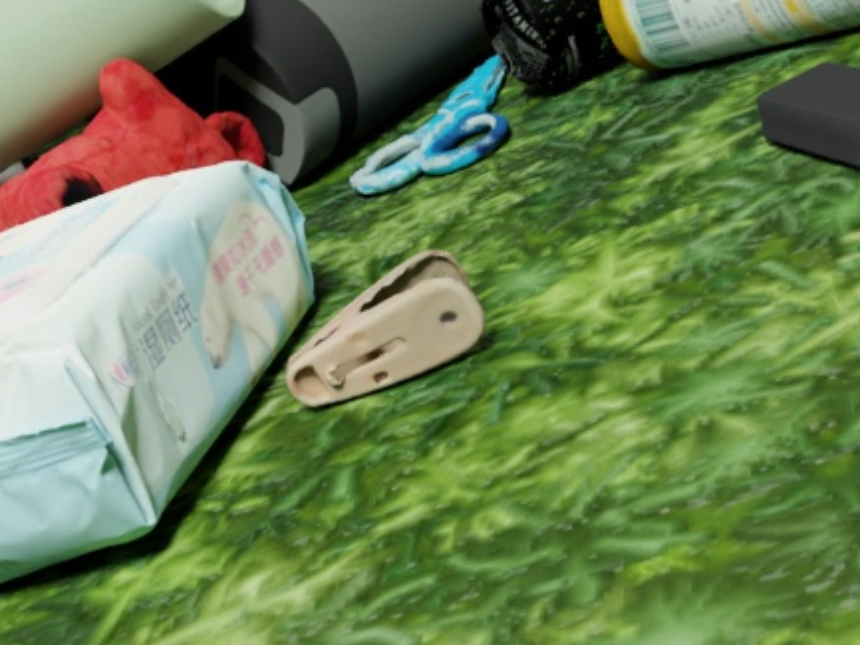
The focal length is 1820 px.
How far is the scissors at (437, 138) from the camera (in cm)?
73.8
